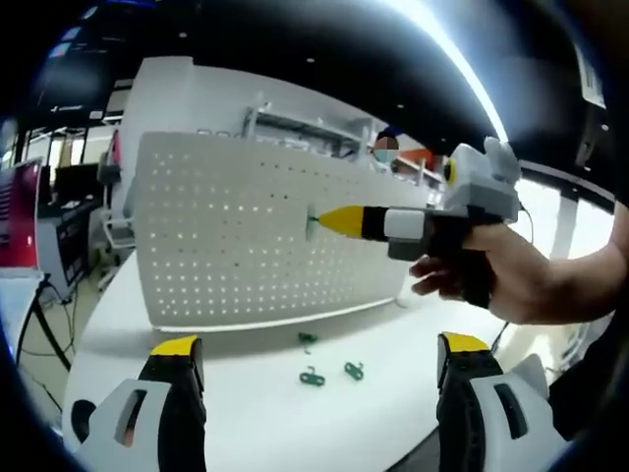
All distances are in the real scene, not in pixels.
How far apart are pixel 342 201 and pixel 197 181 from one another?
0.28 m

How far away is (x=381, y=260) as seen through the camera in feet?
1.81

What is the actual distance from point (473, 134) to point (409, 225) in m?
4.66

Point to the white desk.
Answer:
(225,379)

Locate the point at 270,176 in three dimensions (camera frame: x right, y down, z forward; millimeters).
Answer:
(-81, -109, 340)

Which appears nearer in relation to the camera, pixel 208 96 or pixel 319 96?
pixel 208 96

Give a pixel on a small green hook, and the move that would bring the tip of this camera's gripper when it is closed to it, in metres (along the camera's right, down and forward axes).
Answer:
[312, 222], offset (-0.009, -0.085, 0.284)

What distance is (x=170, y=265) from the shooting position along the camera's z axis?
11.64 inches

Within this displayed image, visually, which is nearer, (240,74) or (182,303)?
(182,303)

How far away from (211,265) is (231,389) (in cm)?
21.7

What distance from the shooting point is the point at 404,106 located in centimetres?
281.9

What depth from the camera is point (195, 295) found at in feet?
1.09

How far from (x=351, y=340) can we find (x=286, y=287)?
7.53 inches

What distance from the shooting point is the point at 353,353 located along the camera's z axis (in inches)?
15.43

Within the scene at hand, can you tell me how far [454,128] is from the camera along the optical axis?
300.1cm

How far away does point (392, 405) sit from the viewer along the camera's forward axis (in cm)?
25.9

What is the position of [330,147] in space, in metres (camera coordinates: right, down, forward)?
(0.200, -1.460, 3.042)

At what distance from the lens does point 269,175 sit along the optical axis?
1.113 ft

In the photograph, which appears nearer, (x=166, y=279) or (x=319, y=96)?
(x=166, y=279)

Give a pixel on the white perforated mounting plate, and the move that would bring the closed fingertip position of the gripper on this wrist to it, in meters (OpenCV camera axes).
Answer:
(225,235), offset (-0.155, -0.059, 0.209)
